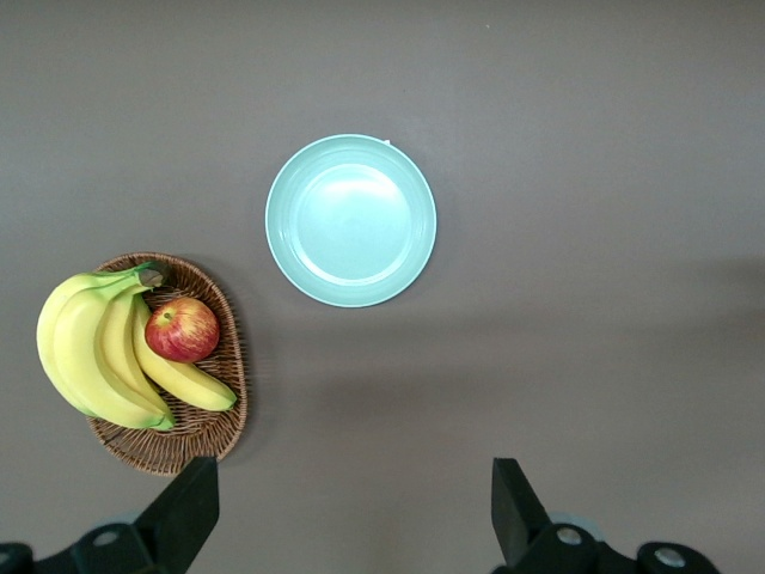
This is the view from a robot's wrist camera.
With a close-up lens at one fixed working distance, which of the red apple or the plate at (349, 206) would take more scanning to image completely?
The plate.
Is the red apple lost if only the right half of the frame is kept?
Yes.
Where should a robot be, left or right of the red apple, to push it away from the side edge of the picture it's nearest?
Left.
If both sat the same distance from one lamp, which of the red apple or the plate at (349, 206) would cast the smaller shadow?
The red apple.
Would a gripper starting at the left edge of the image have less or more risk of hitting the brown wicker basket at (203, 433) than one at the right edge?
More.
